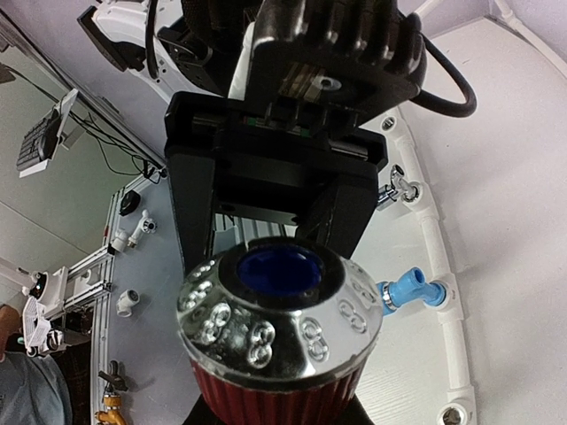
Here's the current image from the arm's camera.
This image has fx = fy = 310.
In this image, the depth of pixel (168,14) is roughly 22.5 cm.
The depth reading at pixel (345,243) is 12.3 cm.
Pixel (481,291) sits 33.8 cm from the camera.
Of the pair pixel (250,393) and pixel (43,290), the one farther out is pixel (43,290).
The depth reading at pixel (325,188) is 13.2 cm.
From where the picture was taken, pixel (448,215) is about 41.4 cm away.
